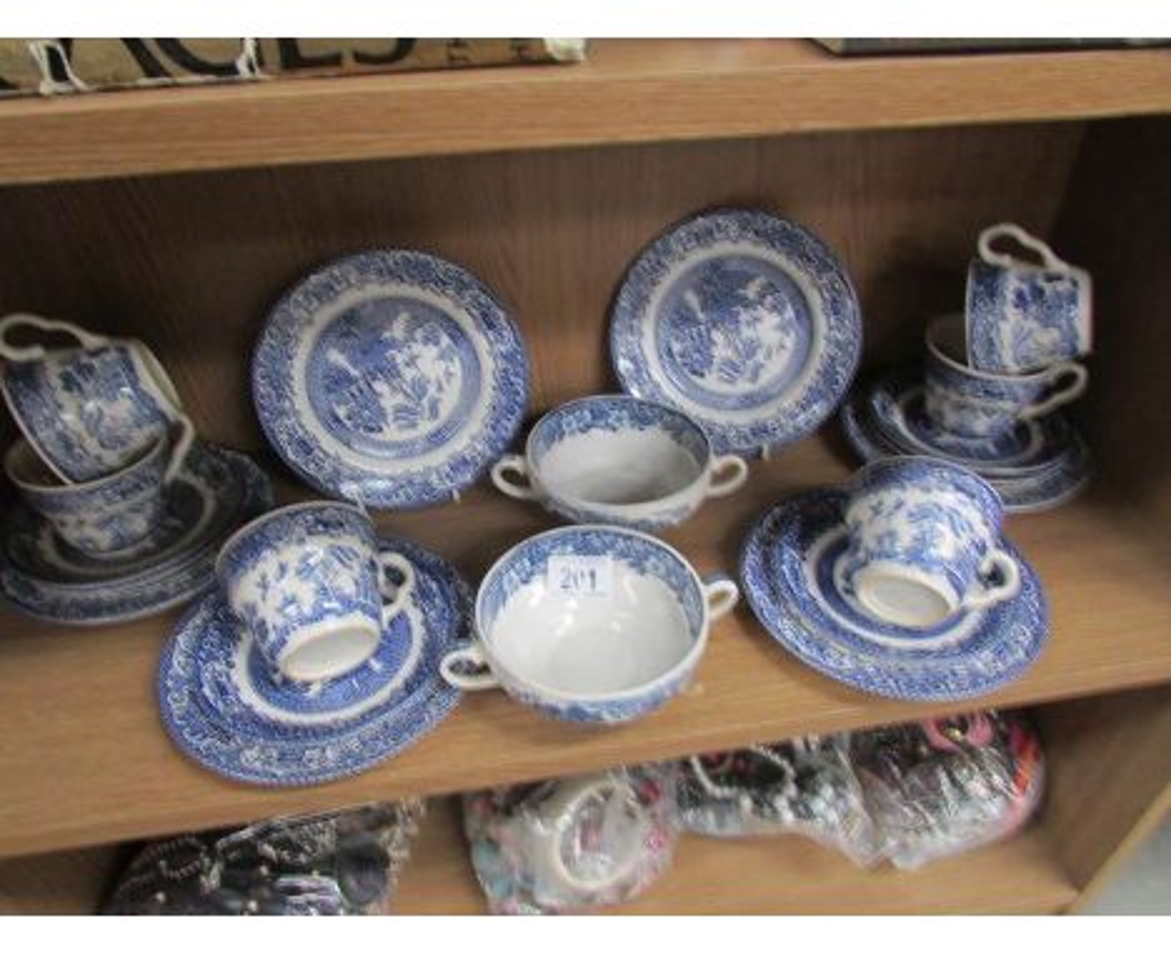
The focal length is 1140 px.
Measure the width of the blue and white cup and saucer set at (x=314, y=649) from the image. (in centimetres) Tell me briefly.
It's about 16.4 centimetres across.
What's the distance to the plastic wrapped bundle at (x=276, y=867) from the camera position, in centimetres? Tell me briefly.
72.9 centimetres.
distance camera the blue and white cup and saucer set at (x=314, y=649)
(in centimetres) Tell me briefly.
Somewhere near 58.1 centimetres.
